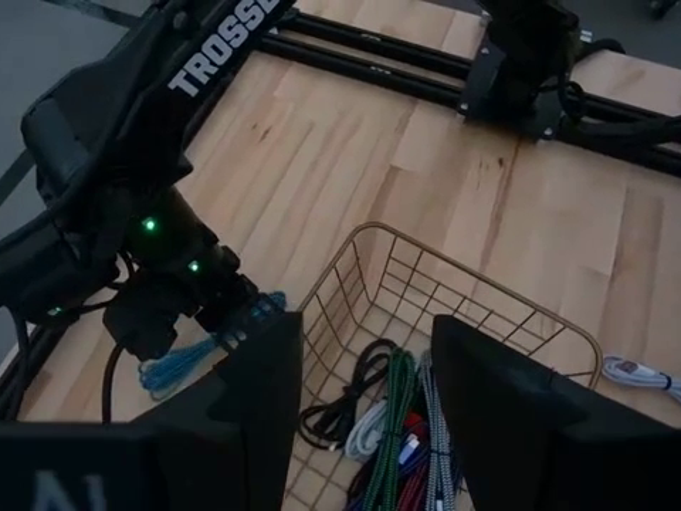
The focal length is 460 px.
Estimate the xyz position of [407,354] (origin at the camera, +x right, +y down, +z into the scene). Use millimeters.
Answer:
(65, 96, 446)

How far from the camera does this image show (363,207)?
1.801ft

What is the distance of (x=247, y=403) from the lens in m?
0.06

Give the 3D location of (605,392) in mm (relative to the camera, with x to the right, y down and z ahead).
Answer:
(266, 138, 461)

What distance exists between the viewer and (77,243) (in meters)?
0.28

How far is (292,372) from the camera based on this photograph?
0.286 feet

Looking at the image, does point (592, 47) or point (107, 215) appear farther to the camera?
point (592, 47)

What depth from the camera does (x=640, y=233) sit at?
539mm

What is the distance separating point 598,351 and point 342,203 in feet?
1.03

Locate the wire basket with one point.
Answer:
(446, 307)

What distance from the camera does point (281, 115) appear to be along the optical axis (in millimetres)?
609

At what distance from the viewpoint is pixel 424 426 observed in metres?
0.42

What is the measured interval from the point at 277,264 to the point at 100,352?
20.7 centimetres

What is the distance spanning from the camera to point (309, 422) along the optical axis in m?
0.45

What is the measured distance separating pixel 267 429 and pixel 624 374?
49.2 cm

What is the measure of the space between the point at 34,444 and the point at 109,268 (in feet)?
0.99

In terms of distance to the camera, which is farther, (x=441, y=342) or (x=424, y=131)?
(x=424, y=131)

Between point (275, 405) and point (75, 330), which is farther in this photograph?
point (75, 330)
